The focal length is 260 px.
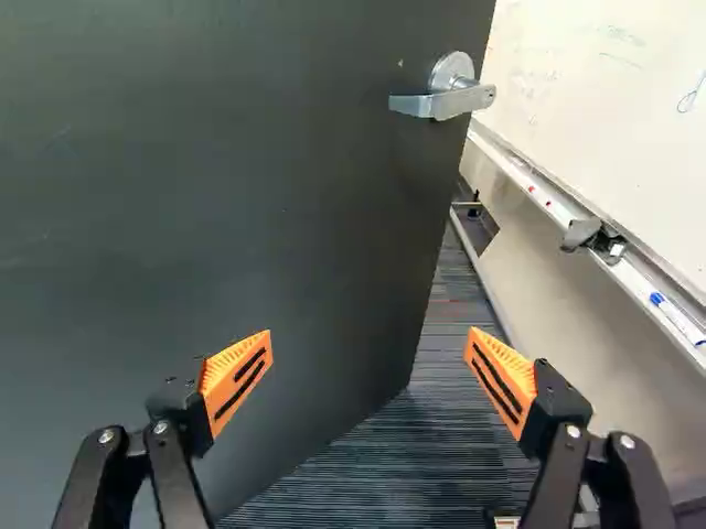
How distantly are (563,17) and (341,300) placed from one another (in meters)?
1.16

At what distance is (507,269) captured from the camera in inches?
53.24

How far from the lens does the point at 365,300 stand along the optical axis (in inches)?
22.67

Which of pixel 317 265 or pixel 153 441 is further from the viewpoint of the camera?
pixel 317 265

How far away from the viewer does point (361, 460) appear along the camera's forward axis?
0.90 meters

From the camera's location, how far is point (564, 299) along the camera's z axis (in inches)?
38.19

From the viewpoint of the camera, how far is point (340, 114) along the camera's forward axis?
0.32 m

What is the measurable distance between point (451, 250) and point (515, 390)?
5.705 feet

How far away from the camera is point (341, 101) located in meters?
0.32

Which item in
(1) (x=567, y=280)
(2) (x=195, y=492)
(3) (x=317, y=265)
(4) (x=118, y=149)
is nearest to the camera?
(2) (x=195, y=492)

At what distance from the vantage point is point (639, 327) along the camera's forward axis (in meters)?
0.70

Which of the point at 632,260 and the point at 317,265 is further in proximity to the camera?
the point at 632,260

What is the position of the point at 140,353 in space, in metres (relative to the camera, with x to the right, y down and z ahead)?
(-0.302, 0.105, 0.355)

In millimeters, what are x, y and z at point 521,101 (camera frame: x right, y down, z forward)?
(648, -711, 1057)

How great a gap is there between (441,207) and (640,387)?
769 mm

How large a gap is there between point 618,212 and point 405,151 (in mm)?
614

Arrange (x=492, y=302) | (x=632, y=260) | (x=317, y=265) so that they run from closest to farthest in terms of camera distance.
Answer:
1. (x=317, y=265)
2. (x=632, y=260)
3. (x=492, y=302)

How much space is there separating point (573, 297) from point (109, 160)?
1.22m

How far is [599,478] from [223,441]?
0.68 meters

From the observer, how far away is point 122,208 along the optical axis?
260mm

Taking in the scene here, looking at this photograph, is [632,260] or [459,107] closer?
[459,107]

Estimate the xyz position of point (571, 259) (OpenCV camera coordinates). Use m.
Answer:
(0.767, -0.063, 0.952)

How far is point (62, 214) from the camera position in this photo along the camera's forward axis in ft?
0.78
